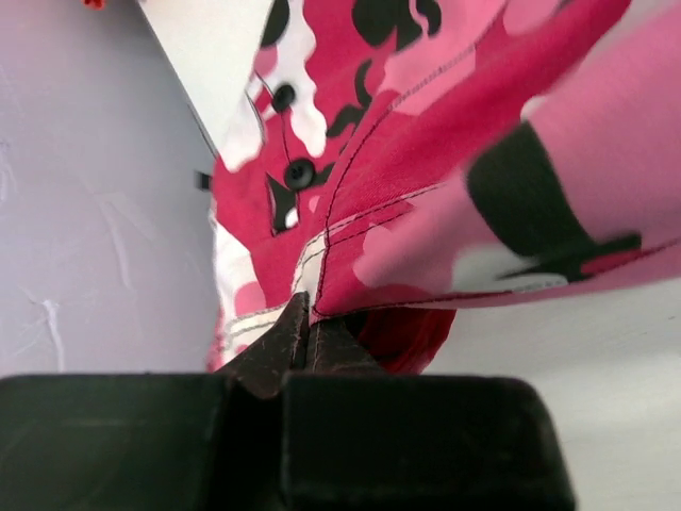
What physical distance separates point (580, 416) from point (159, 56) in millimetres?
467

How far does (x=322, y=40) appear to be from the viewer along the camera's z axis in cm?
24.1

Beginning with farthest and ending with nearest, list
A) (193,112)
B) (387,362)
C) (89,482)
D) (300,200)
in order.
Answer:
(193,112)
(300,200)
(387,362)
(89,482)

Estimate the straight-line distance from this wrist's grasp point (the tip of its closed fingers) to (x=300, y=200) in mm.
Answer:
116

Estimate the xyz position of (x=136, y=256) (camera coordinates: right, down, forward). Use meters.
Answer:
(-0.148, -0.003, 0.314)

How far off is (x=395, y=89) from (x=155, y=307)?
0.224 m

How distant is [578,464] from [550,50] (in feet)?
0.649

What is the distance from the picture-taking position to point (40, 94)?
32.4 cm

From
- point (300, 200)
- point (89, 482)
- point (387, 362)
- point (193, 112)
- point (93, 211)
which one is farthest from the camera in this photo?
point (193, 112)

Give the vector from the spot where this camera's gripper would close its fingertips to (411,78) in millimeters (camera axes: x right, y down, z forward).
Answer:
(43, -103, 50)

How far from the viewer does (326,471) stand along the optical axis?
3.0 cm

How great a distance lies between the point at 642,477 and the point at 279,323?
0.655ft

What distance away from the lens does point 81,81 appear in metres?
0.352

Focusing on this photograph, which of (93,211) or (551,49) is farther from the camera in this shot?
(93,211)

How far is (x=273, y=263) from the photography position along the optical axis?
0.829 feet

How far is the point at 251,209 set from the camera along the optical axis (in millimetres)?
279

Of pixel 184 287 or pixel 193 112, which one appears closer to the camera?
pixel 184 287

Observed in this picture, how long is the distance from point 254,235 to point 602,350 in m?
0.202

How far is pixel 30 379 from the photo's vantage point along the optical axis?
0.034 m

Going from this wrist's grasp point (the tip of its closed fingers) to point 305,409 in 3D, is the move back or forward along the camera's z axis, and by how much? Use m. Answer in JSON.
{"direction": "back", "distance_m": 0.116}

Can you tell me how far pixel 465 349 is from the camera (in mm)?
239

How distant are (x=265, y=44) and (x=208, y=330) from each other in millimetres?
209

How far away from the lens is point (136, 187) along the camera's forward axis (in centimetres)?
34.0

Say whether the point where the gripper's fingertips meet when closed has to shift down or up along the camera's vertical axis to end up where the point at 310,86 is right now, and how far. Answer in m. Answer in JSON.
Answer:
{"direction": "up", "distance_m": 0.122}

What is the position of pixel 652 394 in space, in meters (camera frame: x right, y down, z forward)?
(0.143, 0.060, 0.185)

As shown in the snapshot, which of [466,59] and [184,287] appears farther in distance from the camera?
[184,287]

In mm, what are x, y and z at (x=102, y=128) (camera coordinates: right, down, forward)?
(-191, -109, 345)
